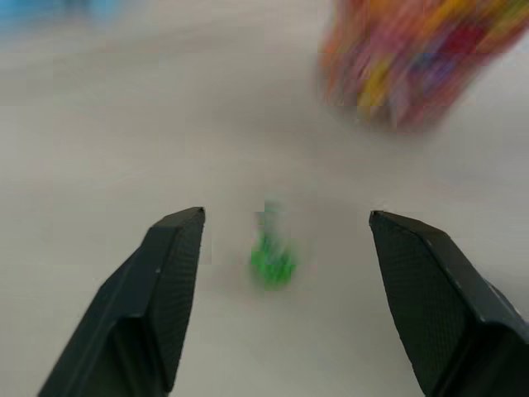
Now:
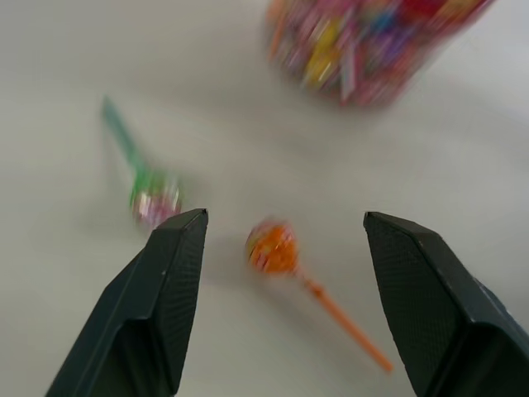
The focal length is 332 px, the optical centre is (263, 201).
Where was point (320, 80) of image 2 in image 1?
[370, 110]
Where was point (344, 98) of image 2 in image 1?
[393, 124]
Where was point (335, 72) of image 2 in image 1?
[385, 101]
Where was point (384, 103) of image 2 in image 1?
[434, 127]
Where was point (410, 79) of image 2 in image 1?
[459, 103]
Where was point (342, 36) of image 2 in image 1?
[391, 69]
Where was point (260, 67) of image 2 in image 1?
[314, 101]
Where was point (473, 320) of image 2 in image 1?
on the gripper
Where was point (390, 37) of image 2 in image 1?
[438, 67]
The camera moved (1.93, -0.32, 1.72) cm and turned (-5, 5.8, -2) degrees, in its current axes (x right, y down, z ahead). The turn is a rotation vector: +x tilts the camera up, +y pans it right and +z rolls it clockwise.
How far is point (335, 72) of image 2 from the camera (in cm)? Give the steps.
Same point in image 1: (385, 101)
Lens distortion: small
With the camera's turn undone = (385, 101) rotated by (5, -5.8, 2) degrees = (355, 76)
Parallax in x = 355 − 335 = 20 px
Pixels from centre = 355 − 263 = 92 px
Depth = (focal length × move right − pixels from centre × move ahead) / parallax = (332 × 1.93 − 92 × 1.72) / 20 = (640.76 − 158.24) / 20 = 482.52 / 20 = 24.1 cm
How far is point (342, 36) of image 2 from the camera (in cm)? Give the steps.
Same point in image 1: (391, 69)
Lens distortion: small
With the camera's turn undone = (391, 69) rotated by (5, -5.8, 2) degrees = (363, 43)
Parallax in x = 363 − 342 = 21 px
Pixels from centre = 363 − 263 = 100 px
Depth = (focal length × move right − pixels from centre × move ahead) / parallax = (332 × 1.93 − 100 × 1.72) / 21 = (640.76 − 172) / 21 = 468.76 / 21 = 22.3 cm
